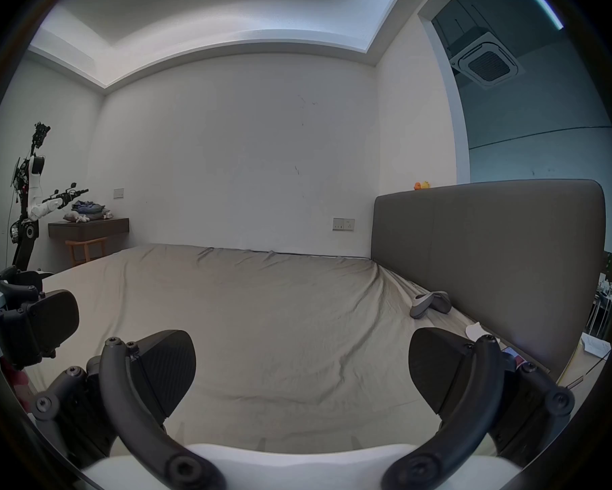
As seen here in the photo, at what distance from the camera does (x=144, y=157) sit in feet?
3.969

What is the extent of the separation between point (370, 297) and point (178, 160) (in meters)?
1.705

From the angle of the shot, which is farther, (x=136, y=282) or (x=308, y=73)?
(x=308, y=73)

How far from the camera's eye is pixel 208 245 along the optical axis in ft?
4.644

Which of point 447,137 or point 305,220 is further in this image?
point 305,220

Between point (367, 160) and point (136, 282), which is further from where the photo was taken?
point (367, 160)

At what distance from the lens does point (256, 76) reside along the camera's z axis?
119.2 cm

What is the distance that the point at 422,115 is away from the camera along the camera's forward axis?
0.816 metres

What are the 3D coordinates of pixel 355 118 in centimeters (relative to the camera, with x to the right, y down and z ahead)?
(41.9, -104.6, 133.8)

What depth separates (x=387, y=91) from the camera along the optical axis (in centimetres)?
113.0

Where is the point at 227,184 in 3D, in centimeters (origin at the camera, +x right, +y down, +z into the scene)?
(-60.7, -46.9, 135.0)

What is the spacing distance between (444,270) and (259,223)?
4.056 feet

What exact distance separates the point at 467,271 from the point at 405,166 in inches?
31.96

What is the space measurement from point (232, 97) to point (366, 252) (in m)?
1.737

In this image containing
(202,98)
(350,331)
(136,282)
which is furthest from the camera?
(202,98)

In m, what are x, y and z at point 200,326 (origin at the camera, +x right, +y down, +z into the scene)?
(-0.304, 0.236, 0.467)

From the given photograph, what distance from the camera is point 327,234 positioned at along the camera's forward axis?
148.8 centimetres

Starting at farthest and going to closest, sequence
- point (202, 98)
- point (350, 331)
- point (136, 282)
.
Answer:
point (202, 98), point (136, 282), point (350, 331)

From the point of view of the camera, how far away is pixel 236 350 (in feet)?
1.323

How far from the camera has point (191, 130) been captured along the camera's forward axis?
4.027 feet

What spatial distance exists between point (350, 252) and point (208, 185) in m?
1.262

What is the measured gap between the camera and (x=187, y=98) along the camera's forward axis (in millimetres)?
1157

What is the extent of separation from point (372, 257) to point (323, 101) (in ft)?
4.438
